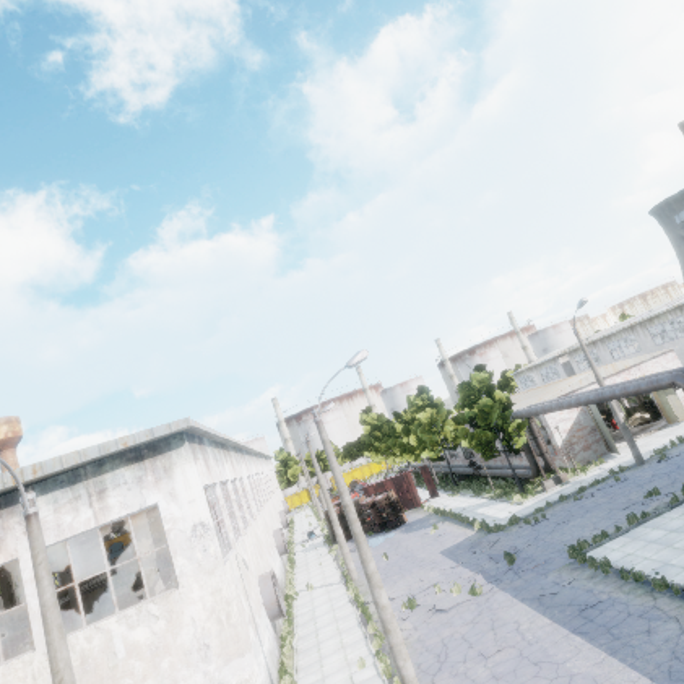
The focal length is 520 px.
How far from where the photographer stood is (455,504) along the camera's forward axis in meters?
42.8

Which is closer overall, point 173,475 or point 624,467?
point 173,475

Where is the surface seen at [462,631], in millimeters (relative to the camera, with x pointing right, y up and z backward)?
(4397, -10264, -19585)

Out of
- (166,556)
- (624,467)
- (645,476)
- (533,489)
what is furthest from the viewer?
(166,556)

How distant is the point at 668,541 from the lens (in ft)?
63.6

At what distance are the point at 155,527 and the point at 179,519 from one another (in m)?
21.1

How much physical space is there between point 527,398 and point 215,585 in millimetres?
34844

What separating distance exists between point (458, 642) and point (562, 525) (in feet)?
33.8

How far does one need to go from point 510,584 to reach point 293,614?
14.0 metres

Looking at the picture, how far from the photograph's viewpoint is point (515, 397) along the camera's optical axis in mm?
52185

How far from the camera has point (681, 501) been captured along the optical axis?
2238cm

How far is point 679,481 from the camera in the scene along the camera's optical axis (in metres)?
25.3

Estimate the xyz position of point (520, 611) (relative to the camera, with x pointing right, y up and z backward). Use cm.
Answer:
(639, -942, -1908)

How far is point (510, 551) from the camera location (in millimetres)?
25823

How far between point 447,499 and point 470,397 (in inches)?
537

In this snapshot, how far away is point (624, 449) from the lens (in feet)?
122

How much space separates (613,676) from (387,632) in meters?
6.25

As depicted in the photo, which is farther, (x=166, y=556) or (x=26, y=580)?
(x=166, y=556)

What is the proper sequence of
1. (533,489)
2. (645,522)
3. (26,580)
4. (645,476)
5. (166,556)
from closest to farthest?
(26,580) → (645,522) → (645,476) → (533,489) → (166,556)

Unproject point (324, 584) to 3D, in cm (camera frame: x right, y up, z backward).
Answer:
(-97, -1518, -3493)

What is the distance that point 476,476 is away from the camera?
165 ft

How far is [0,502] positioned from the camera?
1728cm

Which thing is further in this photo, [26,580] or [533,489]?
[533,489]
